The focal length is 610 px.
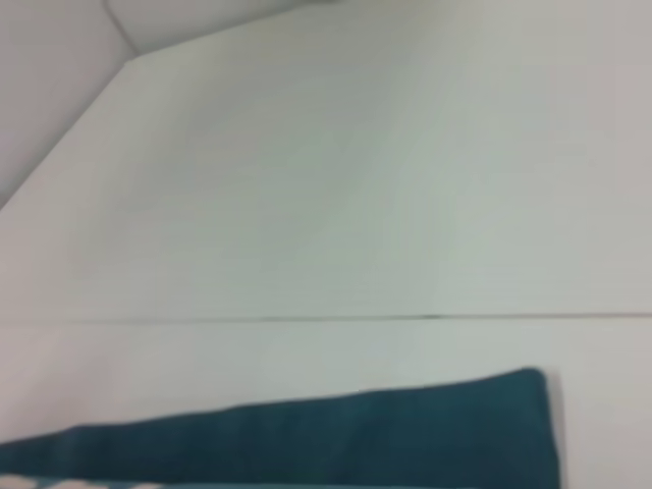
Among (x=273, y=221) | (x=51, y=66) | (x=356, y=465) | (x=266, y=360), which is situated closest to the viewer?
(x=356, y=465)

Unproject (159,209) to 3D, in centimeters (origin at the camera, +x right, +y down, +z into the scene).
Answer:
(-19.9, -4.3, 71.3)

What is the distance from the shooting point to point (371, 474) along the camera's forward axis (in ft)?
1.164

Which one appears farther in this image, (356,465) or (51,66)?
(51,66)

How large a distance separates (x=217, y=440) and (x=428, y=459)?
152 millimetres

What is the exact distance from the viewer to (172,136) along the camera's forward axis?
0.854 m

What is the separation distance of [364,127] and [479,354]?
0.322 metres

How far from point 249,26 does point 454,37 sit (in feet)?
1.467

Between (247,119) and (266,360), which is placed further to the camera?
(247,119)

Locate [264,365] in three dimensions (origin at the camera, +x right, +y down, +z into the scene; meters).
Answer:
(-0.051, 0.088, 0.460)

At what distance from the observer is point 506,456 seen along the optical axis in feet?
1.084

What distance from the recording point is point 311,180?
615 millimetres

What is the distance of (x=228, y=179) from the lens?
69.2cm

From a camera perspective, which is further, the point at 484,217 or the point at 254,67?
the point at 254,67

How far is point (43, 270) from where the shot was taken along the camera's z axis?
72.4 centimetres

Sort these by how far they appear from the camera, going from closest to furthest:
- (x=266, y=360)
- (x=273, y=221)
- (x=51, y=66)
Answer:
1. (x=266, y=360)
2. (x=273, y=221)
3. (x=51, y=66)

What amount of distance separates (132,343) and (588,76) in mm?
462

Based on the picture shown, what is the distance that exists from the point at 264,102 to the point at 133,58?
536 millimetres

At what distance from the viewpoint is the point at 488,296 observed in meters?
0.417

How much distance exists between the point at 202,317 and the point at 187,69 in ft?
1.988

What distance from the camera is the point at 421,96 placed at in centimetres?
63.4

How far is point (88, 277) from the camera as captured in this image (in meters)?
0.670

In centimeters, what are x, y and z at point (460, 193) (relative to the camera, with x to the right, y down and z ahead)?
(10.5, -4.4, 50.5)
